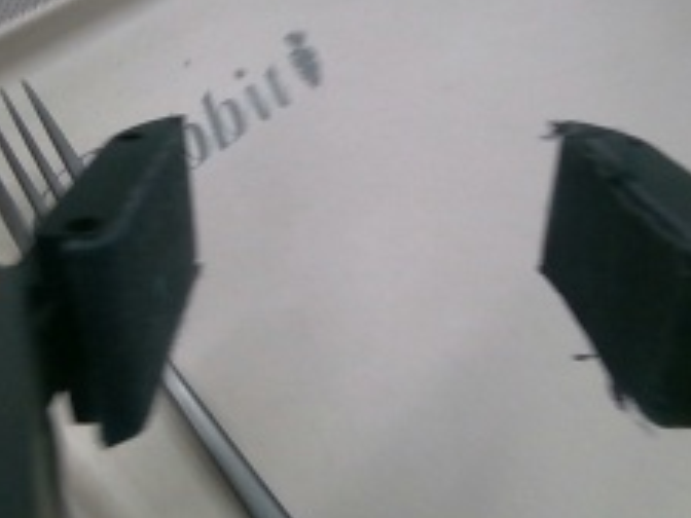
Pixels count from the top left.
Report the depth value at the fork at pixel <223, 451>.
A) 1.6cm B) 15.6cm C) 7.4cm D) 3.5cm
B) 15.6cm
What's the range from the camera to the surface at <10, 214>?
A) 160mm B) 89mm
A) 160mm
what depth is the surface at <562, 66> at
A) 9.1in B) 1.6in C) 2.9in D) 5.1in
A) 9.1in
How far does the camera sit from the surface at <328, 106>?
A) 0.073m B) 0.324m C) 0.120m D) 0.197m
D) 0.197m
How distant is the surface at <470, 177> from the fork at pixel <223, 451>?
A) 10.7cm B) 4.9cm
A) 10.7cm
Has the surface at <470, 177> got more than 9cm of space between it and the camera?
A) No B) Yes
B) Yes
